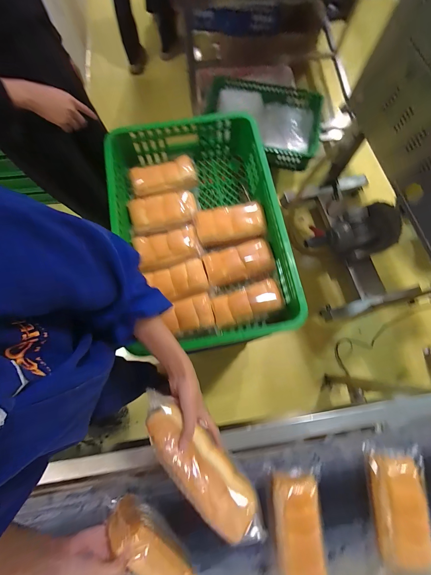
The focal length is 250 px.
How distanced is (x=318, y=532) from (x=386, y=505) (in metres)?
0.175

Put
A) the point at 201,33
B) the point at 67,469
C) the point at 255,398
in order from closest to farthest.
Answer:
the point at 67,469, the point at 255,398, the point at 201,33

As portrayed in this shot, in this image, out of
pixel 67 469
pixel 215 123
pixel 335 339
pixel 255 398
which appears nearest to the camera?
pixel 67 469

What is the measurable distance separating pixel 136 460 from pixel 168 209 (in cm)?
63.7

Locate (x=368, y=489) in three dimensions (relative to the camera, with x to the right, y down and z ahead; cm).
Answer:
(34.7, 45.7, 56.1)

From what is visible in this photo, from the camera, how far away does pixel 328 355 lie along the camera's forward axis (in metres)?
1.298

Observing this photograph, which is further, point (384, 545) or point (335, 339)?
point (335, 339)

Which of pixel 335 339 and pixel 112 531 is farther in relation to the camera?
pixel 335 339

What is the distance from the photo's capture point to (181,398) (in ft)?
1.287

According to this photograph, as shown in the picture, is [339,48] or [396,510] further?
[339,48]

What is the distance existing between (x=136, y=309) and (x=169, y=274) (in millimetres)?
302

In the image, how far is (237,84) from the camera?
1.382 meters

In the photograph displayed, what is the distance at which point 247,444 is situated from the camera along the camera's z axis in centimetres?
57.5

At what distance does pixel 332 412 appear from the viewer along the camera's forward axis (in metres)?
0.617

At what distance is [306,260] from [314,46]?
143.8cm

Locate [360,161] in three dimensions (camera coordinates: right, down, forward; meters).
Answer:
(0.812, -0.705, 1.382)

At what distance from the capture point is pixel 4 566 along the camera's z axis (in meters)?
0.346

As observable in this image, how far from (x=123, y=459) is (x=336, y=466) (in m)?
0.509

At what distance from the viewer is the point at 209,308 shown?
64.3cm

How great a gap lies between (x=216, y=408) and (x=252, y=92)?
173.0 cm

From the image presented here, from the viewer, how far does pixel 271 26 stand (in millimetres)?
1518

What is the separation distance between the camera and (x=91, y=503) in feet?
1.803

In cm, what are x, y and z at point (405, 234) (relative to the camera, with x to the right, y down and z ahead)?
(107.8, -30.0, 140.3)
